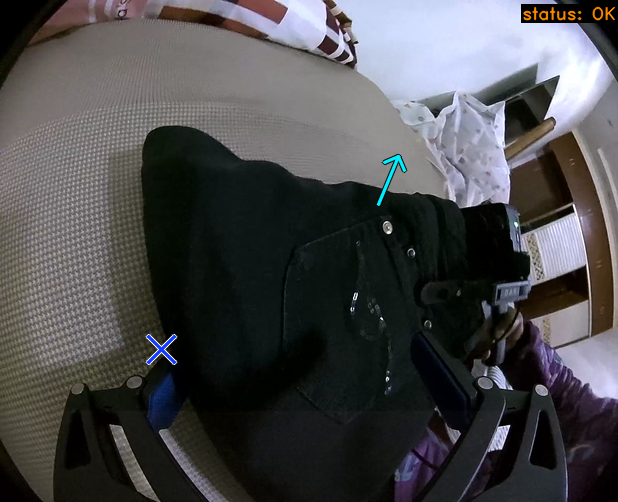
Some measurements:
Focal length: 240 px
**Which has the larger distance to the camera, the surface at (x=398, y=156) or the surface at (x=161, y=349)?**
Of the surface at (x=398, y=156) and the surface at (x=161, y=349), the one with the larger depth is the surface at (x=398, y=156).

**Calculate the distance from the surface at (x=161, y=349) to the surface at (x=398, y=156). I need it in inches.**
In the real scene, the surface at (x=161, y=349) and the surface at (x=398, y=156) are separated by 16 inches, point to point.

